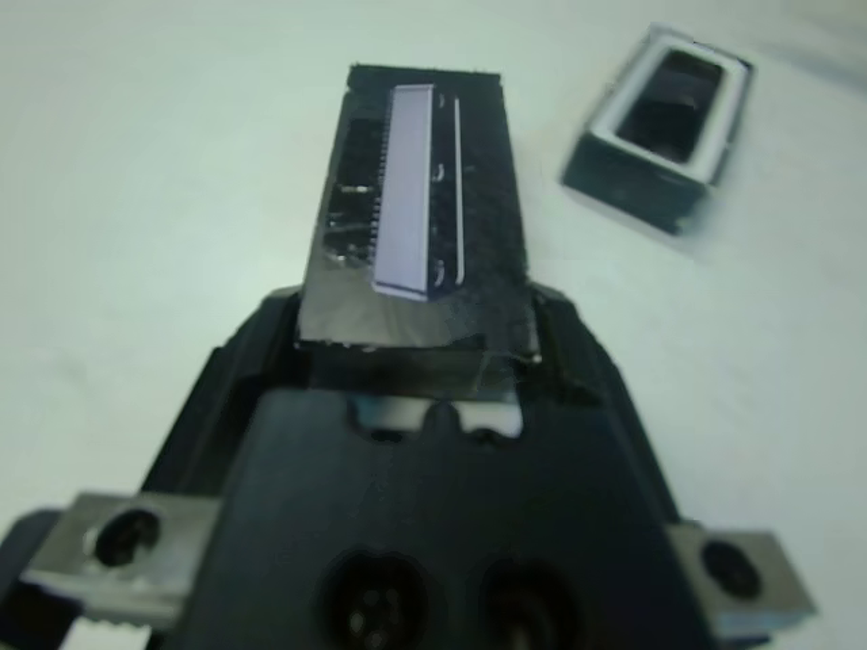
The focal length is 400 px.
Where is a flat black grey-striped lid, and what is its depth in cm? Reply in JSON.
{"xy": [419, 202], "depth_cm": 10.5}
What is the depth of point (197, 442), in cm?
6.5
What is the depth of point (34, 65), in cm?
17.9
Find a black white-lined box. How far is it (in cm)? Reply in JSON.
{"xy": [660, 123], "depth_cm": 15.0}
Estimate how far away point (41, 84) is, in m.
0.173
